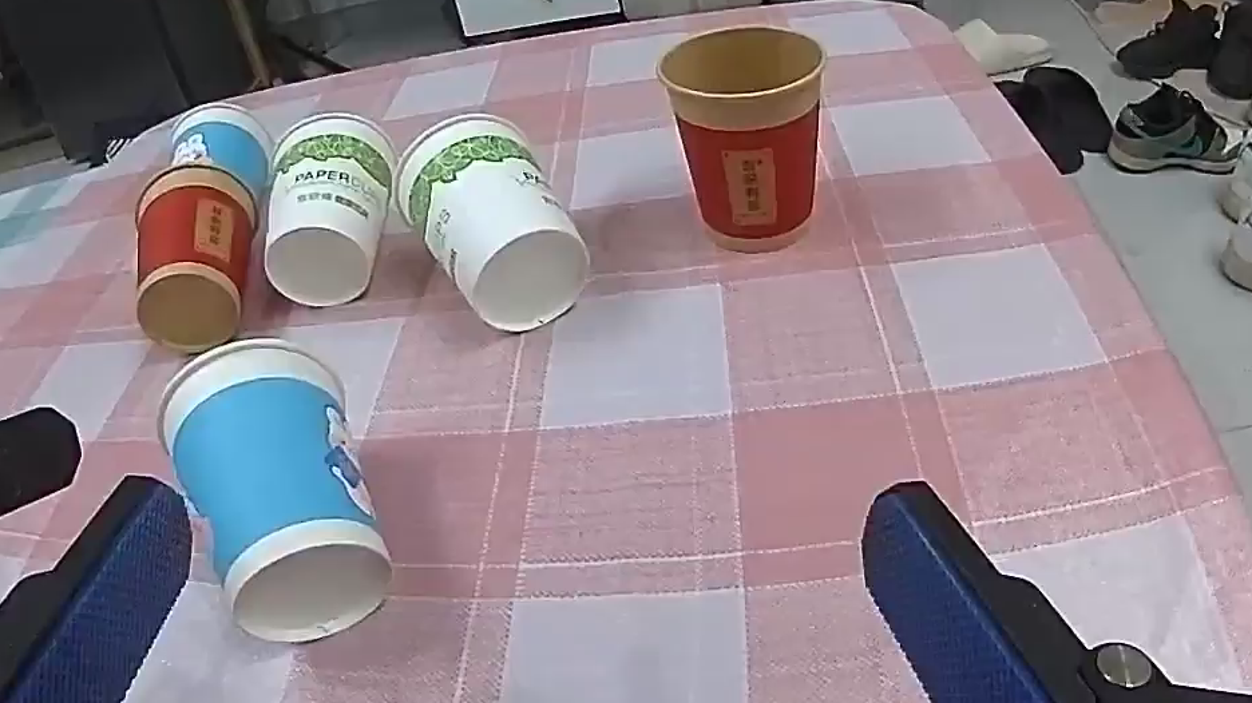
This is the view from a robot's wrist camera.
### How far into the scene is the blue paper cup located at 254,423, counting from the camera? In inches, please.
9.9 inches.

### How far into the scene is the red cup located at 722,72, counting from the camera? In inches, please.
14.4 inches.

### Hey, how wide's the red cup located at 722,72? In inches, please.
2.4 inches.

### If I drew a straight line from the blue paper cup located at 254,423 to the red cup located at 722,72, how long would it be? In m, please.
0.253 meters.

